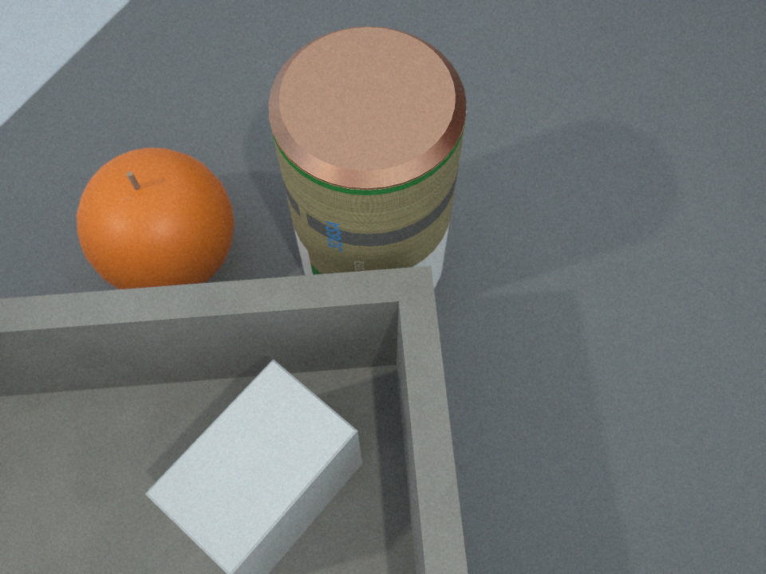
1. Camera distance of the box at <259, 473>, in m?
0.263
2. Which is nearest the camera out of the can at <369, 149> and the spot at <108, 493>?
can at <369, 149>
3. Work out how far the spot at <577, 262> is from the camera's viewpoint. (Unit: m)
0.364
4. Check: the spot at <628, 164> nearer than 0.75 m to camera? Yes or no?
yes
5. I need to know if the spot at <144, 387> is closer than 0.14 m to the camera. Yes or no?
no
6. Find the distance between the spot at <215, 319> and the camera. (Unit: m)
0.276
